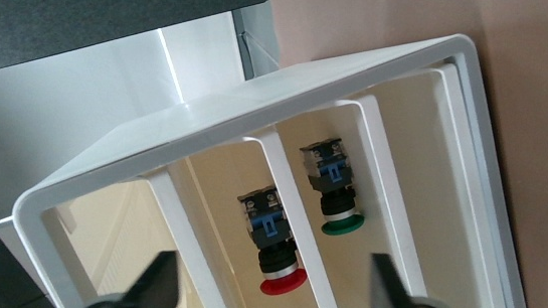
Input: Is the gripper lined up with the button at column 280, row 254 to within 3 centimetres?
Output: Nope
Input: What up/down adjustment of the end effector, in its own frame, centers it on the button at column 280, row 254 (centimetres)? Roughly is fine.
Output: 4 down
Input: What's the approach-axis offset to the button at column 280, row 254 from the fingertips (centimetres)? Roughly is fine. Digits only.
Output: 13
